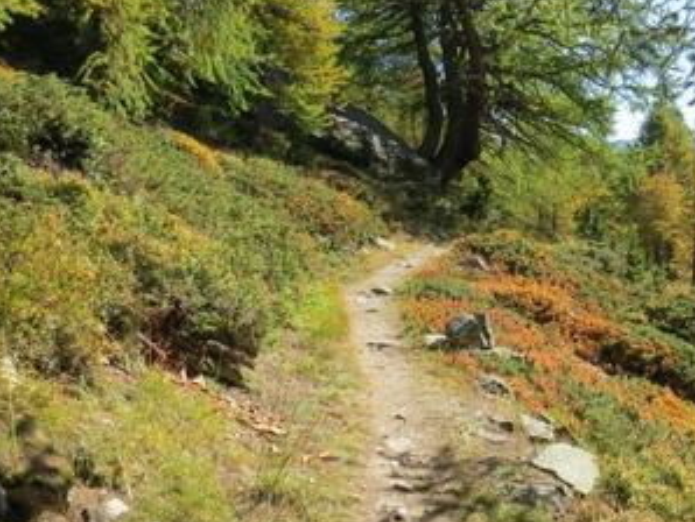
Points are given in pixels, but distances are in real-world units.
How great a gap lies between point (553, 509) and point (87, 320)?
4.42 m

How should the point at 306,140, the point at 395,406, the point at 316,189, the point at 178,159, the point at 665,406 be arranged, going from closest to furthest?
1. the point at 395,406
2. the point at 665,406
3. the point at 178,159
4. the point at 316,189
5. the point at 306,140

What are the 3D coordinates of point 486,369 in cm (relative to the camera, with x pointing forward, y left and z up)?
(1200, -199, -152)

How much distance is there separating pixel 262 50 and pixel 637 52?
25729mm

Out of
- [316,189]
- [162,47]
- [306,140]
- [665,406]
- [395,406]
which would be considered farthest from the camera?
[306,140]

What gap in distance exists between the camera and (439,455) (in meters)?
8.63

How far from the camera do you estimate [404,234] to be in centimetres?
2414

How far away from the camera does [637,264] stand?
24.6 m

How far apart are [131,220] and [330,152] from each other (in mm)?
19600

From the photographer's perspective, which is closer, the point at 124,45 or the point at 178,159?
the point at 124,45

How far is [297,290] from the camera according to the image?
14014mm

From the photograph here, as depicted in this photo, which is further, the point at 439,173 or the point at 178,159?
the point at 439,173

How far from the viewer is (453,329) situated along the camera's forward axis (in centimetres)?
1328

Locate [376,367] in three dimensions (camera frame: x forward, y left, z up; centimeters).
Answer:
(1150, -42, -140)

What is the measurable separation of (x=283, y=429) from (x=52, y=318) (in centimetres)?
236

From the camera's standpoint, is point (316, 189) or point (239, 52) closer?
point (239, 52)

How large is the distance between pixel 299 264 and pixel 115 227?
6182mm

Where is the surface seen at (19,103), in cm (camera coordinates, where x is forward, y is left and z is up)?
(1158, 421, 208)

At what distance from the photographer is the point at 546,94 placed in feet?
95.5

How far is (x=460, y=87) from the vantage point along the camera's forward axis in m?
29.2

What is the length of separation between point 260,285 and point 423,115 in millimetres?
31514

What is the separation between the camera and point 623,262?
80.2ft

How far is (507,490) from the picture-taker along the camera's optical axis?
7796 millimetres
